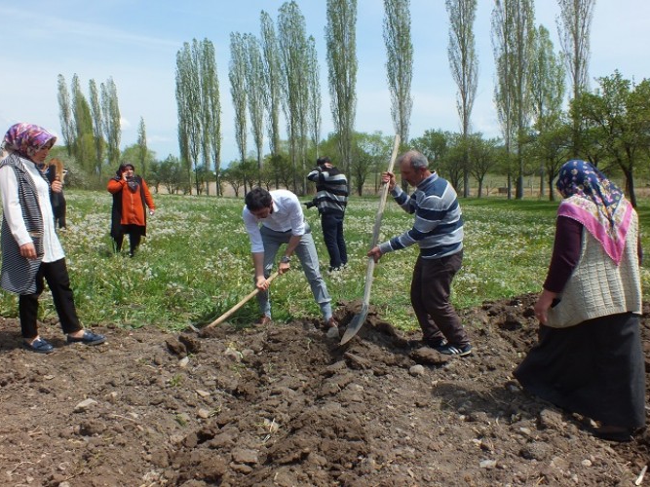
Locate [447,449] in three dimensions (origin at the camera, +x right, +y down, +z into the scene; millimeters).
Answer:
(798, 1339, 3644)

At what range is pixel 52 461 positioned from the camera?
356cm

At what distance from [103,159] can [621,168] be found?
52.0 metres

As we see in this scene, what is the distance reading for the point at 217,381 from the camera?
4.79 meters

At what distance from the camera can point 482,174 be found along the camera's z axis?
54.0 meters

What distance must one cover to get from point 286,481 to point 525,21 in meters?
44.5

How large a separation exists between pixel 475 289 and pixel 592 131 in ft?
76.0

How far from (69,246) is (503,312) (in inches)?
281

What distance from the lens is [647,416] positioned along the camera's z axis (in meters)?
4.13

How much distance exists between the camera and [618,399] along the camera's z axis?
381 cm

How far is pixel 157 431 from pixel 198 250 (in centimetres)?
648

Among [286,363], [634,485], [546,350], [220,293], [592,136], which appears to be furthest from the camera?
[592,136]

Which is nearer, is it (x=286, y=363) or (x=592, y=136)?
(x=286, y=363)

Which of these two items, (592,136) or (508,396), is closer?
(508,396)

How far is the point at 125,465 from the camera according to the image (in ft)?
11.9

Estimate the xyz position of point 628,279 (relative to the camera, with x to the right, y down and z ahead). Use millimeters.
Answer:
(2058, 242, 3776)

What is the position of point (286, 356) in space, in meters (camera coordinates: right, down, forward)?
(-0.36, 1.04, 5.18)

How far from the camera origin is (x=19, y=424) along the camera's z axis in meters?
3.91

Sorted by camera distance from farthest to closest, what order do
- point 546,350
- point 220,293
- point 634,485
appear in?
1. point 220,293
2. point 546,350
3. point 634,485

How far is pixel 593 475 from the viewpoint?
11.1ft

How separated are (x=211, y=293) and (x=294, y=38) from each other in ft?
153

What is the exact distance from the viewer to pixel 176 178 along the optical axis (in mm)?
76187

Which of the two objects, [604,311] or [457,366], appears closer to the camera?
[604,311]
